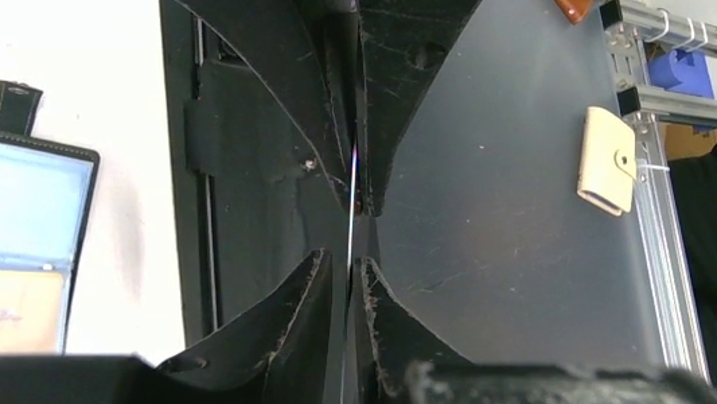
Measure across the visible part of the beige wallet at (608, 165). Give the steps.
True span ≈ 11.2 cm
Opposite edges: (603, 209), (614, 115)
Span in the image = √((614 - 603)² + (209 - 115)²) = 95 px
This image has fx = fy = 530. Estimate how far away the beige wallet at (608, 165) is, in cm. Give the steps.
Distance from the camera = focal length · true span / span in the image = 530 · 11.2 / 95 = 62.5 cm
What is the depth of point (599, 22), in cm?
66.1
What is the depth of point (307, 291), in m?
0.11
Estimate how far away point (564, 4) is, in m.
0.62
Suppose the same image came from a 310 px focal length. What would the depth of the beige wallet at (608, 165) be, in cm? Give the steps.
Distance from the camera = focal length · true span / span in the image = 310 · 11.2 / 95 = 36.5 cm
